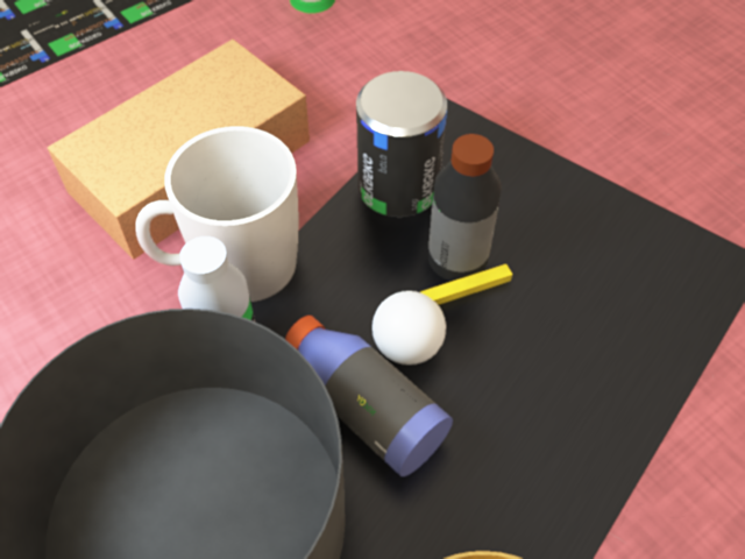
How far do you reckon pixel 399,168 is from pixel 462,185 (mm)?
84
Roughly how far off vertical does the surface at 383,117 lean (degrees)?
90
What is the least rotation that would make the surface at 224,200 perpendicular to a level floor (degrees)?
5
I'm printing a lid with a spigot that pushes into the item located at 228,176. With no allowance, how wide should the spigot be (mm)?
90
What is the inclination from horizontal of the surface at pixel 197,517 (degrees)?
0
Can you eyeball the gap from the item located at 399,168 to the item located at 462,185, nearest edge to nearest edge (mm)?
30
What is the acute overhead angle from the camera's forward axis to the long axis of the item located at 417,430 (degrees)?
45
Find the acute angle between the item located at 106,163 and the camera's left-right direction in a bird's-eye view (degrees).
44
